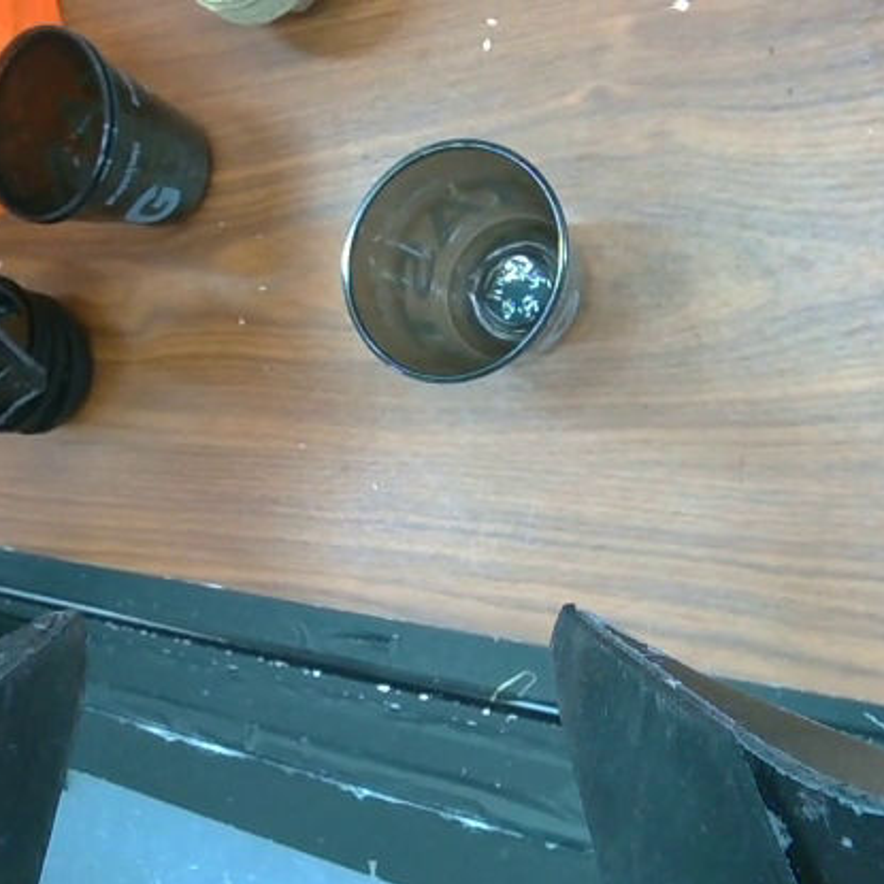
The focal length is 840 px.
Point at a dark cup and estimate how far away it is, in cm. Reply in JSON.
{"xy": [82, 143], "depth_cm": 44.9}
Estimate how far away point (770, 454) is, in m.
0.35
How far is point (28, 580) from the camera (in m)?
0.59
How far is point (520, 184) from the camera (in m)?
0.32
